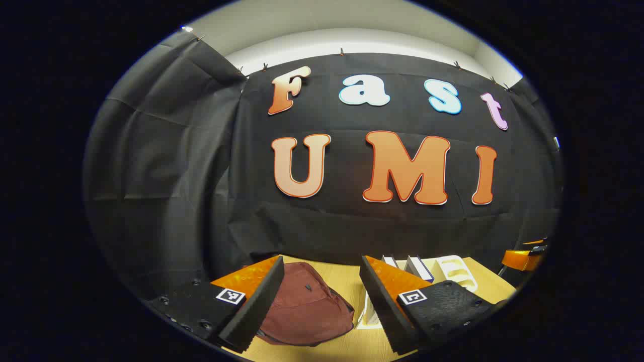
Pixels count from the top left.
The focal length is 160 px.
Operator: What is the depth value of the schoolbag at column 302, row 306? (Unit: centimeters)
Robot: 34.5 cm
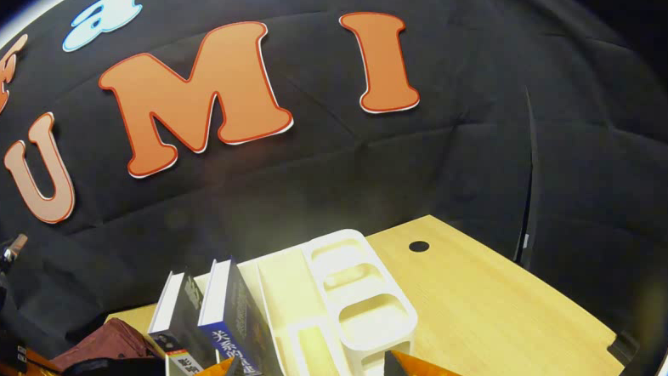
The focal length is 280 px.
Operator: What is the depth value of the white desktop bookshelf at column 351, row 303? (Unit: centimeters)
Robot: 33.7 cm
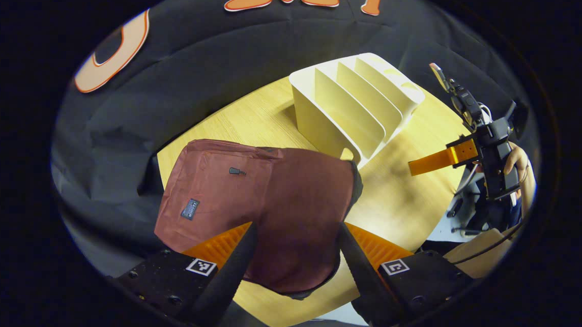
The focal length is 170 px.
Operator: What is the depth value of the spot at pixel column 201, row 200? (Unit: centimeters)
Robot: 25.4 cm
